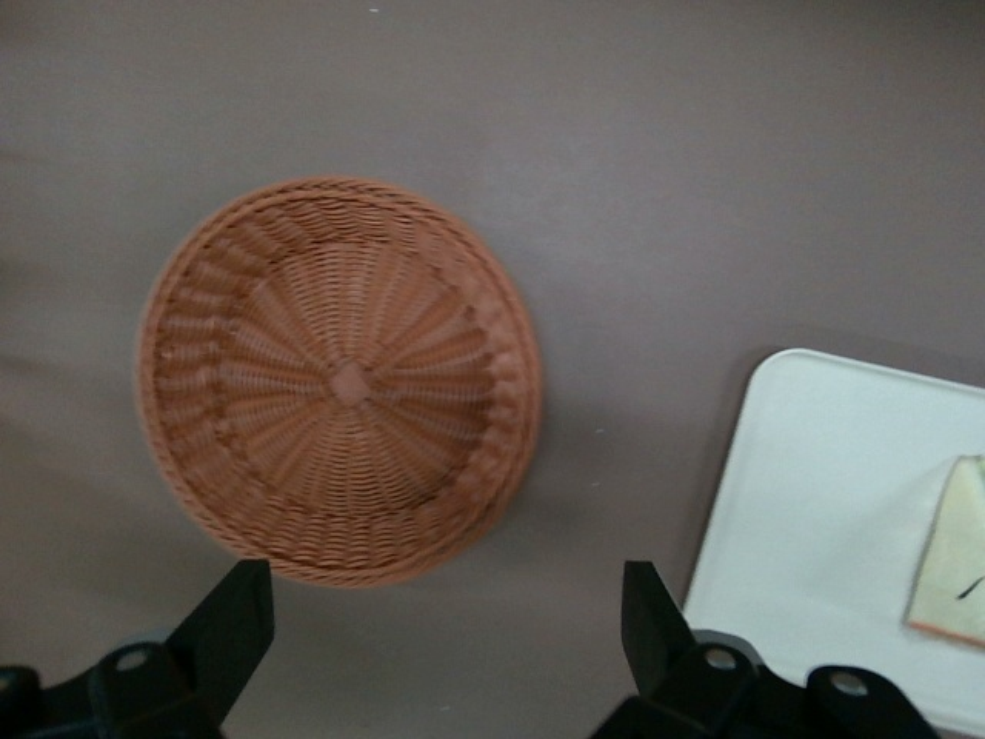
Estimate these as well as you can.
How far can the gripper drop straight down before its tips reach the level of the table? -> 309mm
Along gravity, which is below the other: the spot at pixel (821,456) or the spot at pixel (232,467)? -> the spot at pixel (821,456)
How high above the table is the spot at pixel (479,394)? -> 17mm
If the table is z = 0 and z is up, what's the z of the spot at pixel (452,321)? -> 15mm
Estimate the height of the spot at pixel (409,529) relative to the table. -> 34mm
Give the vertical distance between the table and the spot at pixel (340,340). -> 15mm
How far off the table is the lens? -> 463mm
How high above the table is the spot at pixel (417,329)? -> 15mm
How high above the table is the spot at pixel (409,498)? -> 18mm
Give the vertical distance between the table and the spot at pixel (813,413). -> 0mm
